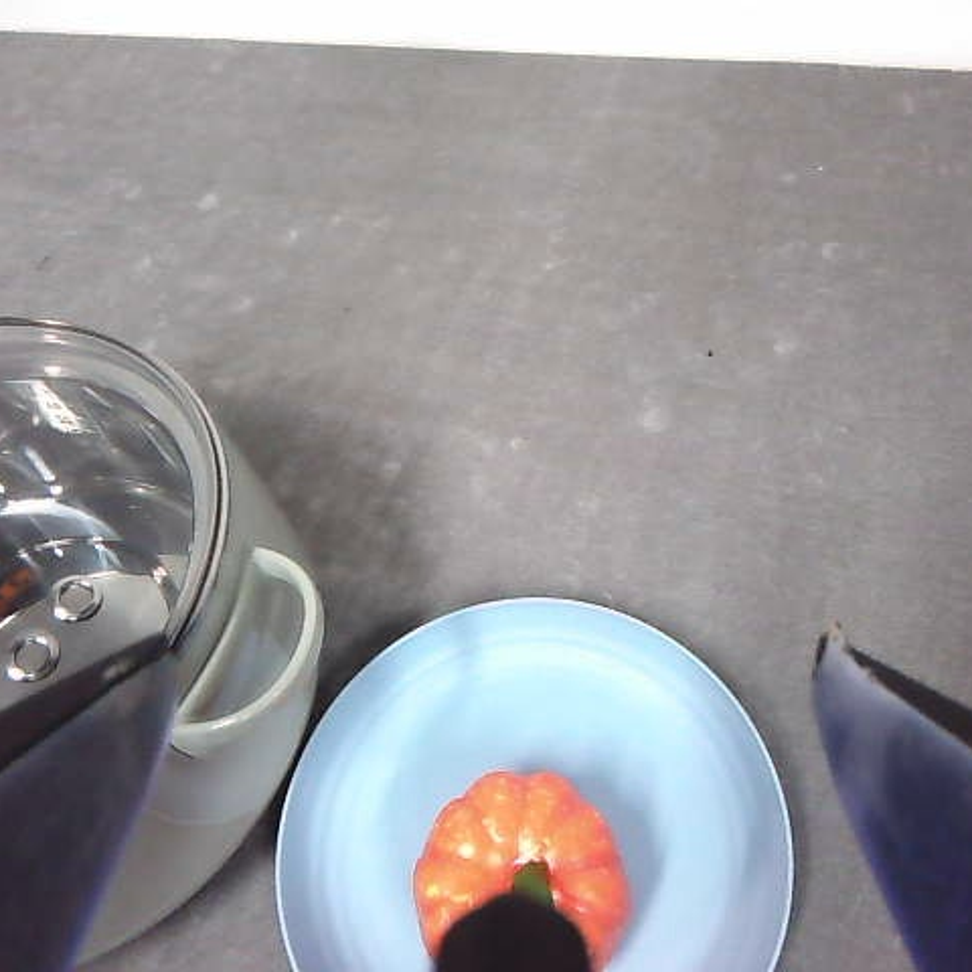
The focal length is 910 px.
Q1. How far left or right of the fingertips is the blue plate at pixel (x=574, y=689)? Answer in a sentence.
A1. The sideways correction needed to align the end effector with the blue plate is 3.5 centimeters to the right.

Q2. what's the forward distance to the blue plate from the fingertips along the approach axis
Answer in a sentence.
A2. The forward distance from the fingertips along the gripper's axis to the blue plate is 23.2 centimeters.

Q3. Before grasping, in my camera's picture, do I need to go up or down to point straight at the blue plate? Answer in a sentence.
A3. To point right at the blue plate, the image-frame shift for the gripper is down.

